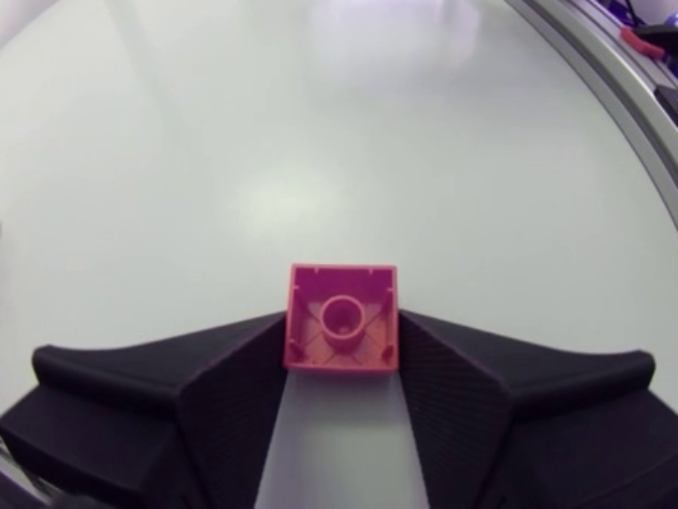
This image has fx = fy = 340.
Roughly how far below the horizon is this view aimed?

64°.

